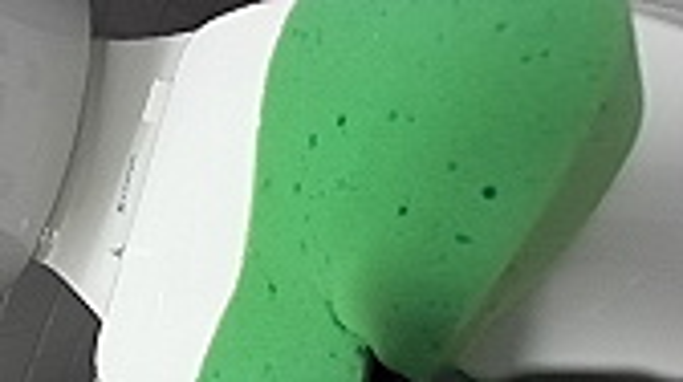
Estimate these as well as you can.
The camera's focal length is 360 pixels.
**Question:** For this image, determine the depth of the spot at (38, 359). Roughly is fine. Reply in plain English.
**Answer:** 0.61 m.

